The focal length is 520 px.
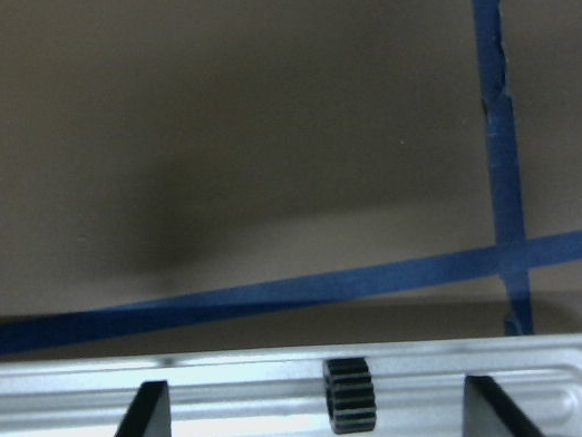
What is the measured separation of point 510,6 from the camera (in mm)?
164

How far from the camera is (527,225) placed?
17.2 centimetres

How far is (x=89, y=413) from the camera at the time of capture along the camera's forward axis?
164 mm

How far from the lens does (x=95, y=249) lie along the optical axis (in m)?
0.16

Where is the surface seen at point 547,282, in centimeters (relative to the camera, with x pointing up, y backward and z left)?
(-2.1, -17.5, -8.5)

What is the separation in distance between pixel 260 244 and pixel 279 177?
0.072 ft

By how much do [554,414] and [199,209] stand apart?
13.7 cm

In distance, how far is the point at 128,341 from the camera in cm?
16.5

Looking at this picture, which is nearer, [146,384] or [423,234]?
[146,384]

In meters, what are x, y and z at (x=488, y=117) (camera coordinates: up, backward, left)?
(0.032, -0.167, -0.063)

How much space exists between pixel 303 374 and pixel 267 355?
0.01 m

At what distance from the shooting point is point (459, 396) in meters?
0.17

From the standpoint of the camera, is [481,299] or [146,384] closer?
[146,384]

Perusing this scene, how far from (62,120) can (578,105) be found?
163 mm

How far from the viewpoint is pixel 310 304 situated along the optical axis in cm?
16.8

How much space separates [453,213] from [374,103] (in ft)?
0.14

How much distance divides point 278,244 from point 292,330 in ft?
0.09

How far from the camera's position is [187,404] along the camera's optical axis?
16.7 centimetres

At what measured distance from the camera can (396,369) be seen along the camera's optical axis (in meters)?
0.17

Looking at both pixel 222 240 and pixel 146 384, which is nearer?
pixel 146 384

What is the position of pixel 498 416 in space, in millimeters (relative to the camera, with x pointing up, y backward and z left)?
(-47, -126, -50)
